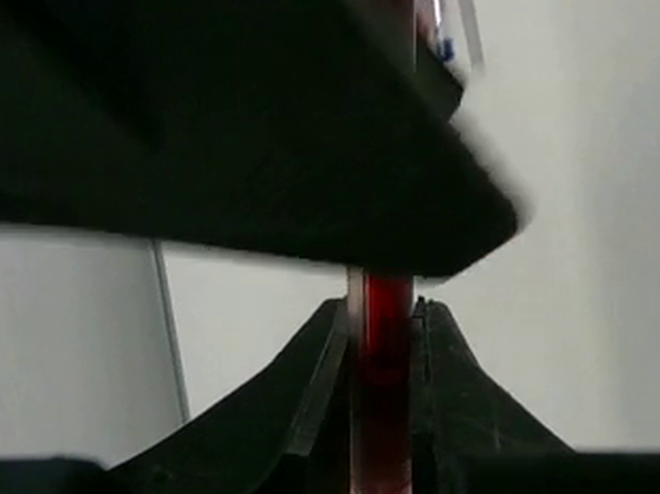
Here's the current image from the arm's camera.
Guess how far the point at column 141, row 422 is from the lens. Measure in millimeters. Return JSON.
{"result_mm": 727}
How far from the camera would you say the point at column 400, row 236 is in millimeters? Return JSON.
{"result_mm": 84}
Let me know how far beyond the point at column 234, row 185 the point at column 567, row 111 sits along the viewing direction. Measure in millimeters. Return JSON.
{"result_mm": 280}
